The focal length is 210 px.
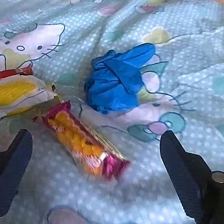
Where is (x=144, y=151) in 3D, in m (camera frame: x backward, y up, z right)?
(-0.159, -0.030, 0.024)

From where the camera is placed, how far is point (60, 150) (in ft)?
0.485

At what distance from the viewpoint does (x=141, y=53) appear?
0.208m

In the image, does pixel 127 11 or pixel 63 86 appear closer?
pixel 63 86

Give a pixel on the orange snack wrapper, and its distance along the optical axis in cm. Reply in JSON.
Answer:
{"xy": [85, 141], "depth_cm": 14.1}

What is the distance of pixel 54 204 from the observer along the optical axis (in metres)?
0.123

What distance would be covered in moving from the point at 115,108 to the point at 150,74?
54 millimetres

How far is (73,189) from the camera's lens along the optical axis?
13.1cm

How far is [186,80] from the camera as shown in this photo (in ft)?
0.644

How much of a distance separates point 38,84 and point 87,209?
0.102 m

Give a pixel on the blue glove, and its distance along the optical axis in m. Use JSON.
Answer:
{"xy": [117, 77], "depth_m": 0.189}

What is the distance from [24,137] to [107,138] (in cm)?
6.9

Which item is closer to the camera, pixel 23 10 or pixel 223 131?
pixel 223 131

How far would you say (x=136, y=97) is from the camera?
0.637ft

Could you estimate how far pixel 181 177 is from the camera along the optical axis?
0.090 meters

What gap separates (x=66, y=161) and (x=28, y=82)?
0.235 feet

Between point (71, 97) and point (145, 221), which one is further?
point (71, 97)

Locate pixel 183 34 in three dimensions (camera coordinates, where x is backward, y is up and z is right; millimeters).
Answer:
(-239, 91, 90)

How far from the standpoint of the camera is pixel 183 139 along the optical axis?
169mm
